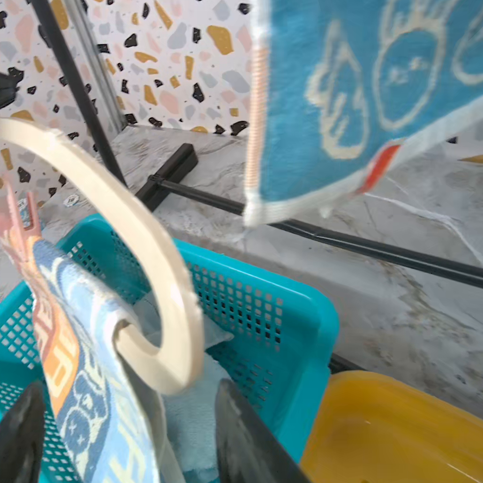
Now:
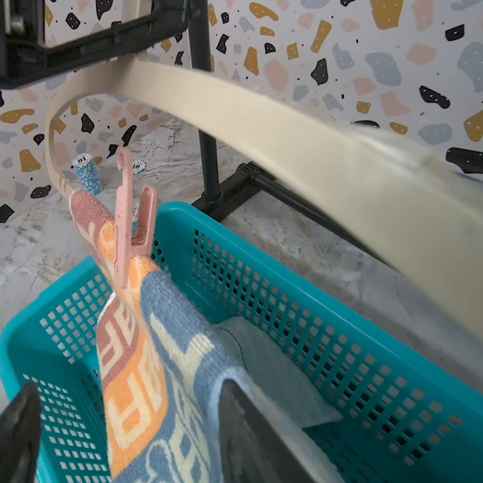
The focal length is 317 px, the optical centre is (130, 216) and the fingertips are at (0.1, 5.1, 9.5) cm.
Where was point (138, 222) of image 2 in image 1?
[30, 216]
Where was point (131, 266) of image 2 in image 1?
[27, 244]
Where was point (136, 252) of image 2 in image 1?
[29, 234]
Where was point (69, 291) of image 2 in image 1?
[15, 304]
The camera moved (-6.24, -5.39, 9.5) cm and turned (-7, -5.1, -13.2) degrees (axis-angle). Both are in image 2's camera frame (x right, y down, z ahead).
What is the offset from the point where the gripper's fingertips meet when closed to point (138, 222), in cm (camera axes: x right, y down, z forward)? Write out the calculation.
Same point in image 1: (30, 216)
Lens distortion: small
With the camera's turn undone = (30, 216) rotated by (7, 5.1, 13.2) degrees = (66, 158)
Shift in x = 66 - 138 = -72 px
Pixels from centre = 66 - 130 = -64 px
Depth = (focal length · move right - pixels from centre · move ahead) / shift = (317 · (-6.24) - (-64) · 9.5) / (-72) = (-1978.08 - (-608)) / (-72) = -1370.08 / (-72) = 19.0 cm
Right of the camera = (x - centre x) · depth / focal length = (138 - 130) · 19.0 / 317 = 0.5 cm
Down from the camera = (y - centre y) · depth / focal length = (222 - 216) · 19.0 / 317 = 0.4 cm
Offset = (right, down, depth) - fingertips = (0.5, 0.4, 19.0) - (0.1, 5.1, 9.5) = (0.4, -4.7, 9.5) cm
Would the fingertips close on that exact spot? no
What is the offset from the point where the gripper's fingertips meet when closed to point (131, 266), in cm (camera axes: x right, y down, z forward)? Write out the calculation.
Same point in image 1: (27, 244)
Lens distortion: small
With the camera's turn undone = (27, 244) rotated by (7, 5.1, 13.2) degrees = (58, 185)
Shift in y = 185 - 266 = -81 px
Pixels from centre = 185 - 216 = -31 px
Depth = (focal length · move down - pixels from centre · move ahead) / shift = (317 · (-5.39) - (-31) · 9.5) / (-81) = (-1708.63 - (-294.5)) / (-81) = -1414.13 / (-81) = 17.5 cm
Right of the camera ≈ 0.1 cm
Down from the camera ≈ 2.5 cm
Offset = (right, down, depth) - fingertips = (0.1, 2.5, 17.5) - (0.1, 5.1, 9.5) = (0.0, -2.6, 8.0) cm
Would the fingertips close on that exact spot? no
